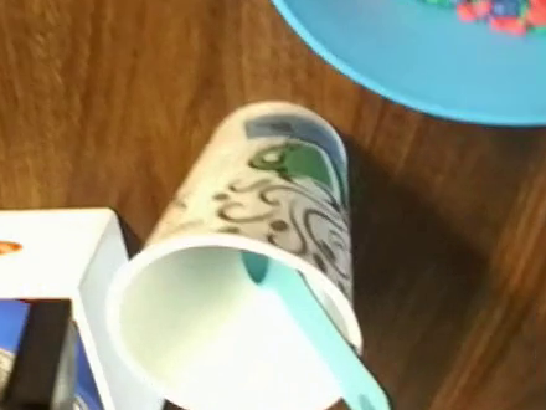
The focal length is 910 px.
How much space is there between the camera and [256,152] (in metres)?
0.35

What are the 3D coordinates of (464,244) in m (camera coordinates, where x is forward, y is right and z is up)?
(0.420, 0.084, -0.018)

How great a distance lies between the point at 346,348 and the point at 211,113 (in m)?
0.14

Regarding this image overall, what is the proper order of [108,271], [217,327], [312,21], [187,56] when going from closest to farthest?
[312,21] → [217,327] → [187,56] → [108,271]

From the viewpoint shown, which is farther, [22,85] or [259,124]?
[22,85]

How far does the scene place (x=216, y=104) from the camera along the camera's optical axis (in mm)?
394

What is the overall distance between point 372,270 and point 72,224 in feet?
0.47

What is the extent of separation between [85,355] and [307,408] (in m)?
0.14

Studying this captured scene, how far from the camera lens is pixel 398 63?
1.016 feet

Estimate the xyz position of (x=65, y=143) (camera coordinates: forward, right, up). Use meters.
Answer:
(0.415, -0.097, 0.029)

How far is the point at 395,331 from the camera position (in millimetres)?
455

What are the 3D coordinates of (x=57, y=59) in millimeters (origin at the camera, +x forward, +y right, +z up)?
(390, -94, 64)

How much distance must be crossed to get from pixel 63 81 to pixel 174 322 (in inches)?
4.99

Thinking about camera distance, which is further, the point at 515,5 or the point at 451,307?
the point at 451,307

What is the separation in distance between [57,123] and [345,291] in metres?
0.17

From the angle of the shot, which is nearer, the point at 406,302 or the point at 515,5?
the point at 515,5

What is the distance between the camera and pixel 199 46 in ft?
1.24

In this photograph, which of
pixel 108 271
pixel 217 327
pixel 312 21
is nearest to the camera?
pixel 312 21

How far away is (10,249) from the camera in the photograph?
16.37 inches

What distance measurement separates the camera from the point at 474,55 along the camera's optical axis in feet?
1.04

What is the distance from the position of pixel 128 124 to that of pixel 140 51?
0.124 feet

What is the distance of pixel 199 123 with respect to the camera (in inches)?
15.77

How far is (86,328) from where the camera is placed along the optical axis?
0.40 metres
